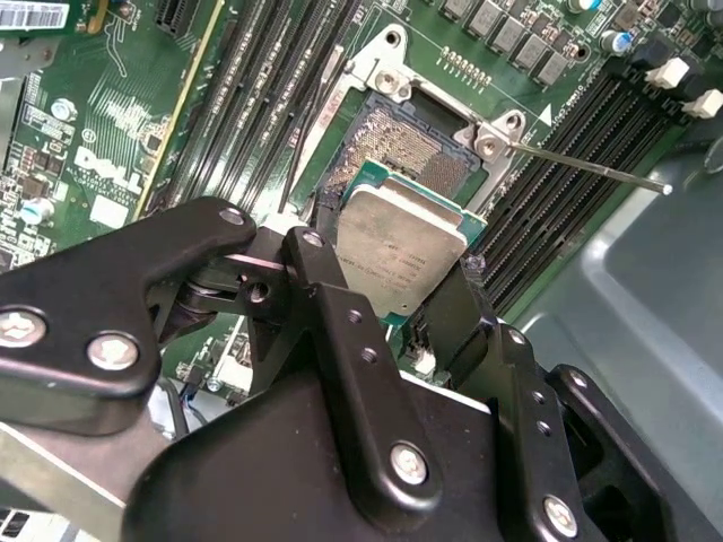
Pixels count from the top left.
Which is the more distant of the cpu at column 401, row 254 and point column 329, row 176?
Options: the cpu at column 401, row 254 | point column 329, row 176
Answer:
point column 329, row 176
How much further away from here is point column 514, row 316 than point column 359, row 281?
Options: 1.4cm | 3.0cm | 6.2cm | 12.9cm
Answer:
6.2cm
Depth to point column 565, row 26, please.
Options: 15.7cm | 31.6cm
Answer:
15.7cm
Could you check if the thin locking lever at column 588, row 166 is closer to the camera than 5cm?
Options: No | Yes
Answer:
No
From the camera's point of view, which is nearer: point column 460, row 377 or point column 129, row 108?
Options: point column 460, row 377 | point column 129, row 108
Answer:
point column 460, row 377
